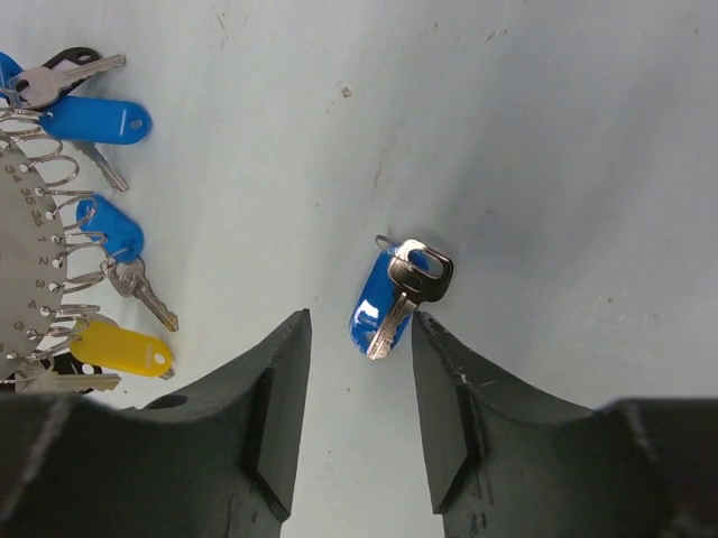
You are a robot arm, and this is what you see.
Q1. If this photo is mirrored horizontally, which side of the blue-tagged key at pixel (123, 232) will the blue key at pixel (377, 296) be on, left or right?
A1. Left

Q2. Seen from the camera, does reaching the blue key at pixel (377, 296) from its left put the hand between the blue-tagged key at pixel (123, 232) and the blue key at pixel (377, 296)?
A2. Yes

